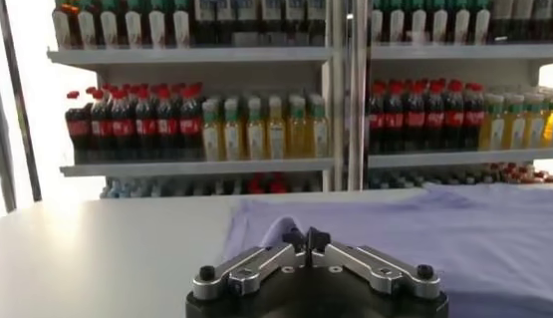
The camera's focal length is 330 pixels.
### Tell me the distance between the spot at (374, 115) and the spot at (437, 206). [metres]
0.634 metres

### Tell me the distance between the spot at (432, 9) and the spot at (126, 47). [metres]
1.019 metres

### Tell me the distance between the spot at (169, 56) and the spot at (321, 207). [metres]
0.764 metres

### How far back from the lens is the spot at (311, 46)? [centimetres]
107.6 centimetres

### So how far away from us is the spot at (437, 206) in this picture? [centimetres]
49.7 centimetres

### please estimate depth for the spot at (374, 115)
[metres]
1.086 metres

